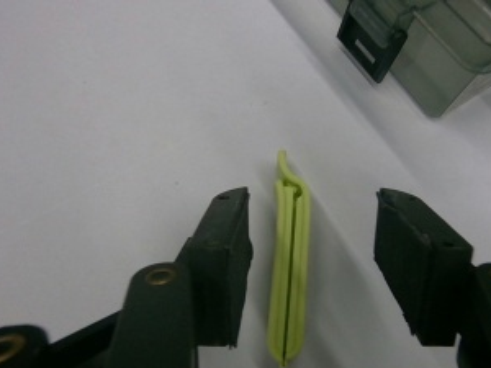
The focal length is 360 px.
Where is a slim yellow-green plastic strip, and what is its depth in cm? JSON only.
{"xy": [290, 270], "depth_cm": 11.4}
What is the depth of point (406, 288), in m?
0.079
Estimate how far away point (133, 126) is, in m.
0.133
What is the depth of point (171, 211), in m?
0.123
